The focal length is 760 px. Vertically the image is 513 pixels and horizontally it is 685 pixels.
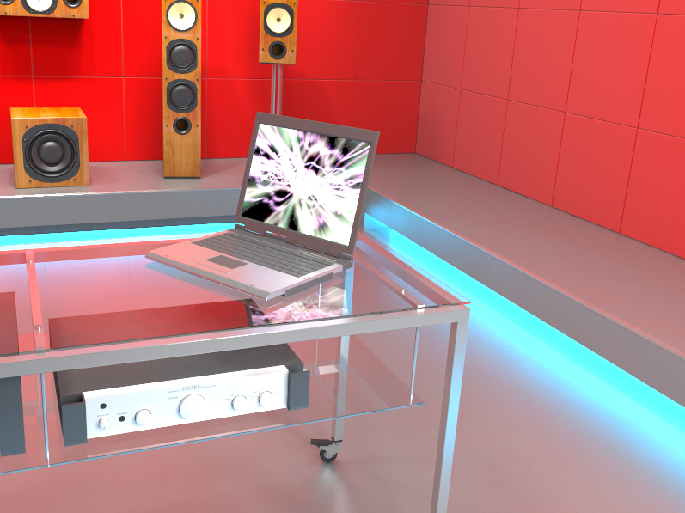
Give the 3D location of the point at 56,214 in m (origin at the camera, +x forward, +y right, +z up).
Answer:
(3.75, -1.42, 0.21)

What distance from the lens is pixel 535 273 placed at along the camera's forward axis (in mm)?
3020

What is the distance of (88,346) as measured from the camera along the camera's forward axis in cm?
119

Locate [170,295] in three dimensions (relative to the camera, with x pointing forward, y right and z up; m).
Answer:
(1.41, -0.32, -0.07)

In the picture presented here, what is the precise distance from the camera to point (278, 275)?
1.48m

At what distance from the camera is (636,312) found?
269 cm

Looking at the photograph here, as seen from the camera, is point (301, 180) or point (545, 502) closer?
point (301, 180)

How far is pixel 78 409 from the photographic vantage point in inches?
49.2

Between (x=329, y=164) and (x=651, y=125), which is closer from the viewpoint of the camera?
(x=329, y=164)

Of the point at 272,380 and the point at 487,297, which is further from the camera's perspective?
the point at 487,297

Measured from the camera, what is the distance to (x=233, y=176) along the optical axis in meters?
4.35

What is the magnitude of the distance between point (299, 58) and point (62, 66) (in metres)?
1.44

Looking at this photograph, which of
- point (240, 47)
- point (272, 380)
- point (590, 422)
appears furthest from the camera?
point (240, 47)

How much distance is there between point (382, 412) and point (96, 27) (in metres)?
3.00

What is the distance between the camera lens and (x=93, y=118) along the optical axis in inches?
174

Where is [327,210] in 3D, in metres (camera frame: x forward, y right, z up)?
(1.63, -0.03, 0.10)

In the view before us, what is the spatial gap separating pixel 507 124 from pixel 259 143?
2.91m

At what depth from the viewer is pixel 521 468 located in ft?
7.13

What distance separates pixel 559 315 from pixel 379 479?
112cm

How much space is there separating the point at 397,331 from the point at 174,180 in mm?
1760

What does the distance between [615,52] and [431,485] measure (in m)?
2.40

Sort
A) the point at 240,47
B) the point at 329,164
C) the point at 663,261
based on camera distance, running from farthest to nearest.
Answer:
the point at 240,47 > the point at 663,261 > the point at 329,164

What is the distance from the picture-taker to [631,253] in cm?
335
